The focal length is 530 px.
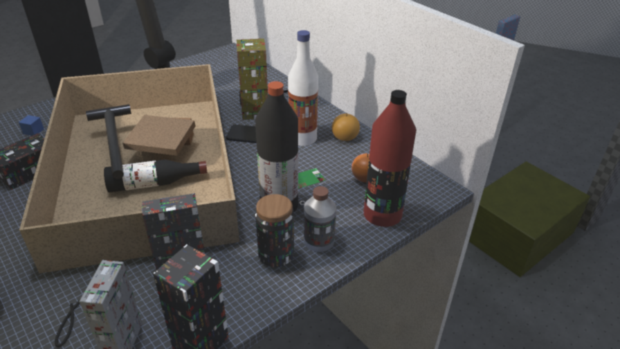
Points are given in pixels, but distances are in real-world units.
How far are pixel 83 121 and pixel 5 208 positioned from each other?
0.364 meters

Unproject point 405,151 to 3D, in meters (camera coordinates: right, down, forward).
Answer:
(0.190, -0.045, 1.044)

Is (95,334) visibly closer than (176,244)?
Yes

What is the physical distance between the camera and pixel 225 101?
1576mm

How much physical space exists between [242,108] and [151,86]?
27.3cm

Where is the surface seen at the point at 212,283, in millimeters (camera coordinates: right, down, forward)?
(-153, 171, 826)

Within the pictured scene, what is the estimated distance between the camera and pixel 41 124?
4.703ft

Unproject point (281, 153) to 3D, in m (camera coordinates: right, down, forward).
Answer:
(-0.059, -0.043, 1.075)

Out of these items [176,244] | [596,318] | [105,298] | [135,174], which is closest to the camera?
[105,298]

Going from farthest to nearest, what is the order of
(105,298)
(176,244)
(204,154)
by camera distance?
(204,154) → (176,244) → (105,298)

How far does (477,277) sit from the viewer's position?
228.0cm

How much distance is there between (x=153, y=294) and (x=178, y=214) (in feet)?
0.617

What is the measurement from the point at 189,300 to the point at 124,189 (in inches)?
20.78

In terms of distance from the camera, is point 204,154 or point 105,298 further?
point 204,154

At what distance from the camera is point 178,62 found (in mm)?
1769

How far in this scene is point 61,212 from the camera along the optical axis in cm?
118.2

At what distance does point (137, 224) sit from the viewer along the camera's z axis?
1.030 metres

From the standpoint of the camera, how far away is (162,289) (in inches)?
31.68

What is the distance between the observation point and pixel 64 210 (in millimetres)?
1187

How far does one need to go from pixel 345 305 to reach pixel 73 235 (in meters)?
1.226

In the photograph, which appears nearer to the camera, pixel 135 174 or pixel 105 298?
pixel 105 298

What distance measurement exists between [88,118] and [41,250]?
460 millimetres

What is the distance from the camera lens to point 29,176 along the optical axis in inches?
49.81
